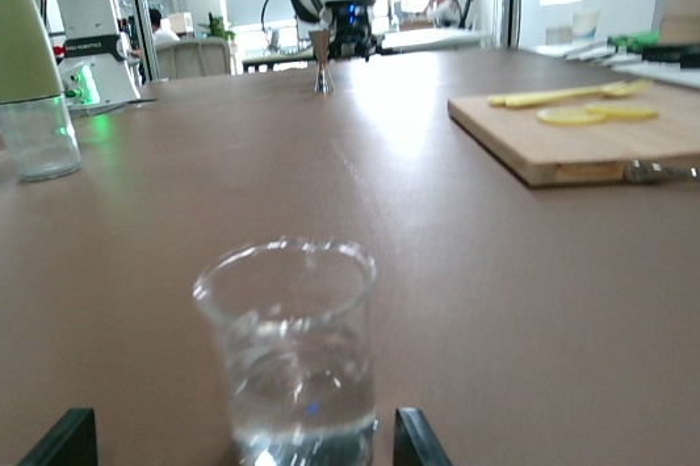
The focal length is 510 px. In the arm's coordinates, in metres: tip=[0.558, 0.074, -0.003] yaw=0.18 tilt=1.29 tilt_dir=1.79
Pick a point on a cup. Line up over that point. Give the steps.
Cup: pixel (283, 303)
Where the gripper would land: (250, 422)
Offset right in the picture ≈ 0.013 m
Offset up in the picture ≈ 0.049 m
Picture right, in the arm's axes = (cos(yaw), sin(yaw)) = (cos(0.18), sin(0.18)) = (0.984, 0.179)
Picture up, in the arm's axes = (-sin(yaw), cos(yaw)) = (-0.179, 0.984)
Move = offset right · picture right + offset up · picture up = 0.013 · (0.984, 0.179) + 0.049 · (-0.179, 0.984) = (0.004, 0.051) m
Goal = tip + move = (0.558, 0.074) + (0.004, 0.051) = (0.562, 0.125) m
Length of the move = √(0.004² + 0.051²) = 0.051 m
Already lined up (within 0.02 m)? 0.051 ≥ 0.02, so no
